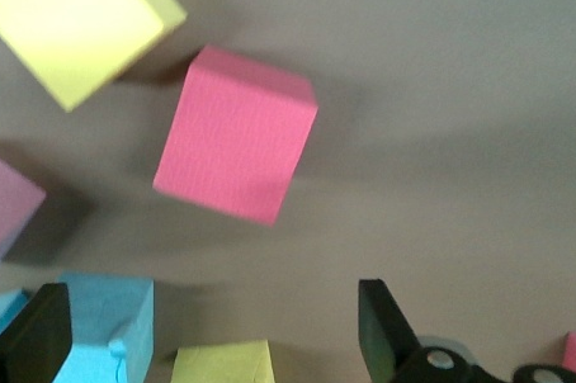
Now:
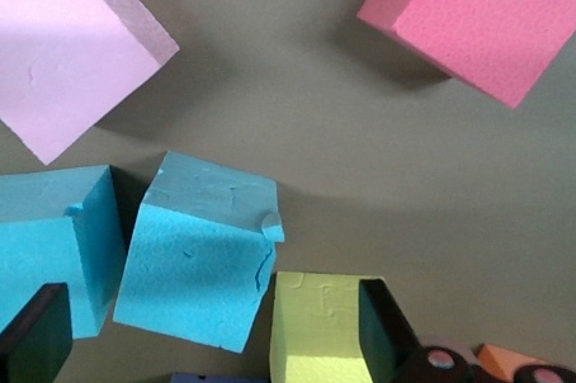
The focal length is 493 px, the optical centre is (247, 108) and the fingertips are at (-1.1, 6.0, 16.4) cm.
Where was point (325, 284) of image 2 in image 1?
[215, 356]
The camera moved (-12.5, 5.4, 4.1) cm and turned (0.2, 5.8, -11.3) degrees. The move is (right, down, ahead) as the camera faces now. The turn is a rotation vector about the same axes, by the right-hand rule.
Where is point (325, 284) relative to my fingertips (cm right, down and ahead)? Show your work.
Match in image 1: (215, 356)
Lens distortion: small
Without the rotation = (215, 356) rotated by (-0.2, -5.8, 11.3) degrees = (115, 346)
Disparity in x = 115 − 325 = -210 px
Pixels from centre = 115 − 247 = -132 px
Depth = (focal length × move right − pixels from centre × move ahead) / disparity = (493 × (-12.5) − (-132) × 4.1) / (-210) = (-6162.5 − (-541.2)) / (-210) = -5621.3 / (-210) = 26.8 cm
Right of the camera = (x − centre x) × depth / focal length = (325 − 247) × 26.8 / 493 = 4.2 cm
Down from the camera = (y − centre y) × depth / focal length = (284 − 108) × 26.8 / 493 = 9.6 cm
Offset = (right, down, depth) − fingertips = (4.2, 9.6, 26.8) − (-1.1, 6.0, 16.4) = (5.3, 3.6, 10.4) cm
Between the fingers? no
